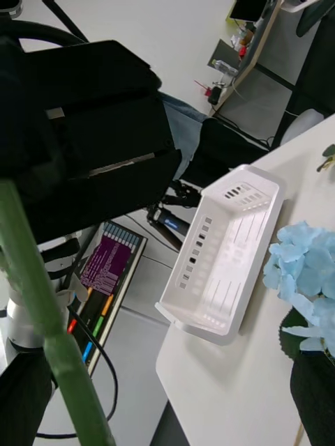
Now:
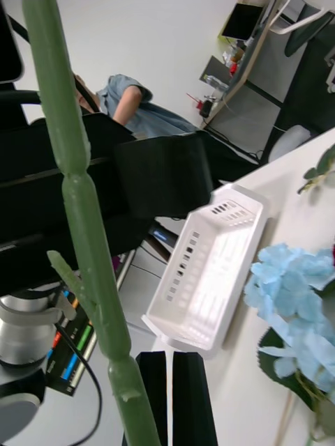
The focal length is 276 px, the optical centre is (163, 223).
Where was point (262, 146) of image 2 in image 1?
[273, 132]
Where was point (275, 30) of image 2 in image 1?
[286, 8]
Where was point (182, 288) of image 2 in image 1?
[195, 275]
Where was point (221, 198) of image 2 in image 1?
[235, 181]
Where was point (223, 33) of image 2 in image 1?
[231, 15]
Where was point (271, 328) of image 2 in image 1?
[293, 309]
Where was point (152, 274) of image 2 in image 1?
[163, 264]
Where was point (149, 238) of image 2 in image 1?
[159, 226]
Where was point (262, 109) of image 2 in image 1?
[272, 94]
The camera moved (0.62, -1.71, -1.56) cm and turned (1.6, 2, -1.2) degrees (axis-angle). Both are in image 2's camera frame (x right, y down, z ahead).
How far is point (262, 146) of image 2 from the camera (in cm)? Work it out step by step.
Match in image 1: (273, 132)
Lens distortion: small
Corrected for the turn = (273, 132) rotated by (-1.6, -2, 1.2) degrees = (263, 144)
Disparity in y = 144 - 146 = -2 px, too small to triangulate
Depth ~ 265.2 cm
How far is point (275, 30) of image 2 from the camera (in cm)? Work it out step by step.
Match in image 1: (286, 8)
Lens distortion: too large to triangulate
Depth ~ 179.7 cm
